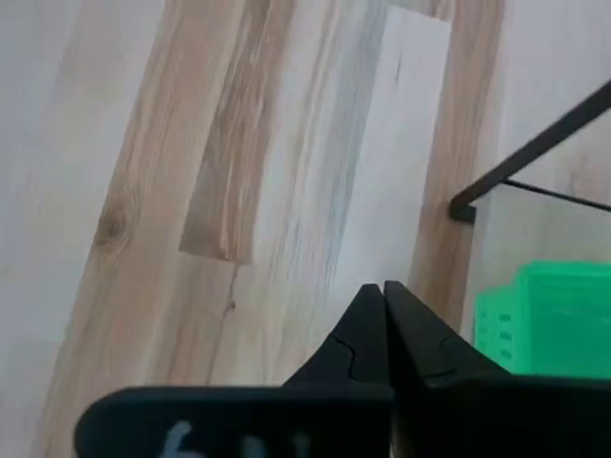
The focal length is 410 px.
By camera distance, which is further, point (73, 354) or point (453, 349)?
point (73, 354)

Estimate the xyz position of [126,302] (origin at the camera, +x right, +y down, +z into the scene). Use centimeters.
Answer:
(-9.4, 3.9, 22.3)

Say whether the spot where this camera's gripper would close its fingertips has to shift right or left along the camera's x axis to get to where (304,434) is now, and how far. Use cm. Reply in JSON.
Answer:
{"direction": "left", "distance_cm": 1.8}

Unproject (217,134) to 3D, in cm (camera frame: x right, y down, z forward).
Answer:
(-5.0, -5.4, 23.9)

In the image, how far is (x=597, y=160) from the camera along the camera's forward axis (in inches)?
10.43

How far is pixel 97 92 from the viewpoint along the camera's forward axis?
235 mm

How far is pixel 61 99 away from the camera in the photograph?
0.232 m

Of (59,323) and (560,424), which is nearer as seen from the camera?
(560,424)

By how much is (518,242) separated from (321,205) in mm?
110

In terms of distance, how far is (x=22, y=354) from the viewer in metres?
0.214

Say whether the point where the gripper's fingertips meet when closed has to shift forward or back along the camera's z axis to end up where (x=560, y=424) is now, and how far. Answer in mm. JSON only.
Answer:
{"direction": "back", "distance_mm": 74}

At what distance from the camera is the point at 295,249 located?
0.236m

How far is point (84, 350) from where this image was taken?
0.218 metres

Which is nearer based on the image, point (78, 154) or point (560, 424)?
point (560, 424)

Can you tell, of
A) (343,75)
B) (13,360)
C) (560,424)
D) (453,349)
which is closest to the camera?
(560,424)

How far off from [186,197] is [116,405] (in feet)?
0.676

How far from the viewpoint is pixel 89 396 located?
0.706ft

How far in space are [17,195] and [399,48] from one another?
0.772 feet

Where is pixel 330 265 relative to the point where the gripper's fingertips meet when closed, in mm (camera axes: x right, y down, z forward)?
(-3, 2, 129)

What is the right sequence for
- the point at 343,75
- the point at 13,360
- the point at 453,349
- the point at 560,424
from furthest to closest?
the point at 343,75
the point at 13,360
the point at 453,349
the point at 560,424

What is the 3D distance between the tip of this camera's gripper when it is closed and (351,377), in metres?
0.051

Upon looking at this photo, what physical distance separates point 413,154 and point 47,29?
220 mm

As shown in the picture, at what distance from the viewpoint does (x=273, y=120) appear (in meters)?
0.244

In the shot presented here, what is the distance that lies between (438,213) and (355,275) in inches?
2.56

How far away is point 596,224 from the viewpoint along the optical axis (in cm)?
21.4

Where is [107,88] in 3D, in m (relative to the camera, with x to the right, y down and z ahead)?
(-0.110, -0.079, 0.236)

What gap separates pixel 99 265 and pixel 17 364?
0.062 metres
